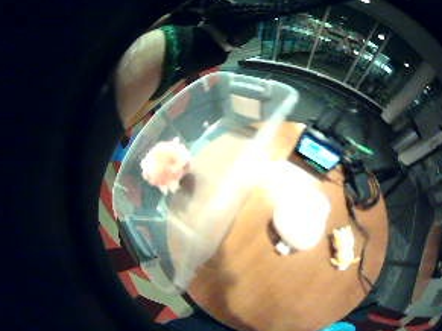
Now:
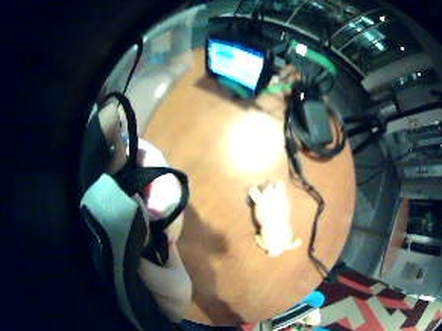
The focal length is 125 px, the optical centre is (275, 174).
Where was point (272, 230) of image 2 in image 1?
[344, 252]
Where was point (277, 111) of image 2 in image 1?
[338, 181]
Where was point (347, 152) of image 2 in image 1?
[380, 201]
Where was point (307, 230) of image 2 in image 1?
[357, 255]
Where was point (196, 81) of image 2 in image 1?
[288, 156]
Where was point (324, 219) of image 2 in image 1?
[368, 251]
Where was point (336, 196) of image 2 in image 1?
[375, 236]
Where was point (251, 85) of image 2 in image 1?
[327, 167]
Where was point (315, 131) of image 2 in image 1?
[361, 192]
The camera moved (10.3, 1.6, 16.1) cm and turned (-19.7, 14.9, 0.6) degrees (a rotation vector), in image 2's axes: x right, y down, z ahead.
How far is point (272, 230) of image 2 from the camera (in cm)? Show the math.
Match in image 1: (344, 252)
Lens distortion: too large to triangulate
Depth ≈ 16.6 cm
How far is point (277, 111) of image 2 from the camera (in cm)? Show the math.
Match in image 1: (338, 181)
Lens distortion: too large to triangulate
Depth ≈ 24.2 cm
